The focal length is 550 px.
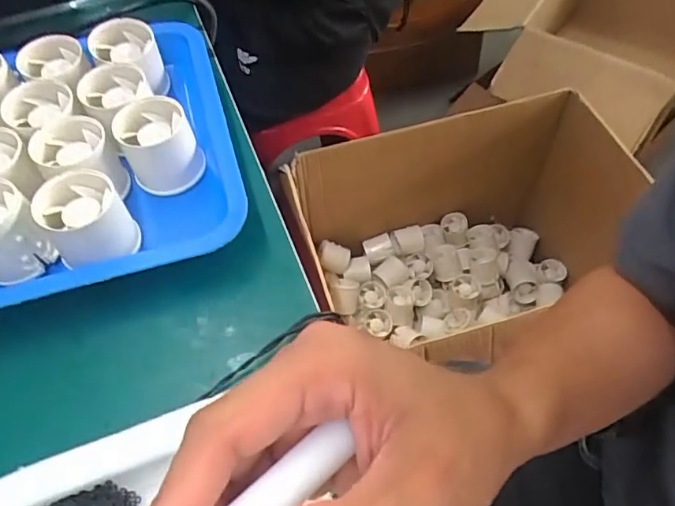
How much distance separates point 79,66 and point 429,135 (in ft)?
1.937

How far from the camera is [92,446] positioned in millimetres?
287

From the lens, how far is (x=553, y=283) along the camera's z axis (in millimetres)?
1084

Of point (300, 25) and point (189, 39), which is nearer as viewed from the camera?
point (189, 39)

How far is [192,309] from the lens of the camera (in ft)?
1.181

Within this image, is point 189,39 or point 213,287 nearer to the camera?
point 213,287

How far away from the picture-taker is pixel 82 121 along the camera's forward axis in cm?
39.3

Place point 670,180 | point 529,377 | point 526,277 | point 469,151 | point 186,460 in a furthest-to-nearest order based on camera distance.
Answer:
1. point 526,277
2. point 469,151
3. point 670,180
4. point 529,377
5. point 186,460

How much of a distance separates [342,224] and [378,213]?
0.072 metres

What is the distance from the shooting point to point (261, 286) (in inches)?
14.53

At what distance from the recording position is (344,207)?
990 mm

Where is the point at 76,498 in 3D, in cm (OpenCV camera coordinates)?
(-13.4, 12.6, 28.0)

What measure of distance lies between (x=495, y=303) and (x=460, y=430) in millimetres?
924

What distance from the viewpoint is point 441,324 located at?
3.358ft

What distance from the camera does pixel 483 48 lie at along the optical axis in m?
1.505

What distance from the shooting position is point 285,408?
17.0cm

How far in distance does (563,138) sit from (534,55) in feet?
0.759

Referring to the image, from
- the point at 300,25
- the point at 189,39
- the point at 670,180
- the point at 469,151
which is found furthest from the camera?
the point at 469,151

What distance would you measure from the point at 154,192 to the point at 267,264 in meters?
0.112

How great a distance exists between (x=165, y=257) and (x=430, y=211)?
0.810m

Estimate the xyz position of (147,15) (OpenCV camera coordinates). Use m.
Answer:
(-0.191, -0.239, 0.550)

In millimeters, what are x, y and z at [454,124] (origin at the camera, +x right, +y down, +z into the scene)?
(194, -212, 906)

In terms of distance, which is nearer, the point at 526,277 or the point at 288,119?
the point at 288,119
